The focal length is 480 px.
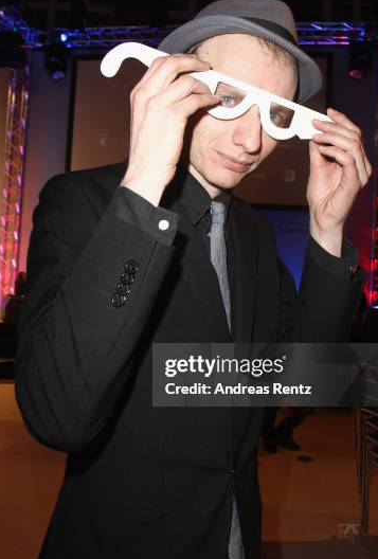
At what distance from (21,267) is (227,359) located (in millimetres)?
9938

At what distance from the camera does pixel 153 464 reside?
1097 millimetres

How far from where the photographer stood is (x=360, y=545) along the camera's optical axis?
336 centimetres

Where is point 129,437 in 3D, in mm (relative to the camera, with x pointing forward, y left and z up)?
(1104, 135, -362)

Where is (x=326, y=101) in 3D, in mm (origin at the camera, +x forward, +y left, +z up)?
(9644, -2830, 3669)

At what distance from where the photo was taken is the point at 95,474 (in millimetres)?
1115

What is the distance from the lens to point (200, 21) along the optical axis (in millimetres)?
1200

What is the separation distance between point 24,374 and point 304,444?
16.5 feet

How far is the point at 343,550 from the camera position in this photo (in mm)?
3299

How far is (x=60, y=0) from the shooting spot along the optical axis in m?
12.3

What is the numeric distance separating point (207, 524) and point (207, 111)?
3.16 ft

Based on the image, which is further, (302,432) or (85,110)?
(85,110)

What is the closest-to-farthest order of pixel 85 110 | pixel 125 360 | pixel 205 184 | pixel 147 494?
pixel 125 360, pixel 147 494, pixel 205 184, pixel 85 110

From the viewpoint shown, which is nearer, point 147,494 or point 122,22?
point 147,494

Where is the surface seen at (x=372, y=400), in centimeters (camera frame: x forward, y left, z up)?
(303, -117, -77)

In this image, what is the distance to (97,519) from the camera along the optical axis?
110 cm

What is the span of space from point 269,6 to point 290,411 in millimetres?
4569

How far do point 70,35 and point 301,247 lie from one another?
6.15 metres

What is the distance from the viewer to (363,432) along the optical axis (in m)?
3.50

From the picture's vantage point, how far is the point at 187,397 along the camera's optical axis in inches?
45.4

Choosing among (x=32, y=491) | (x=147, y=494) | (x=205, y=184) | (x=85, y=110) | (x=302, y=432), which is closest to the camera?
(x=147, y=494)

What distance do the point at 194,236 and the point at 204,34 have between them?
53 cm
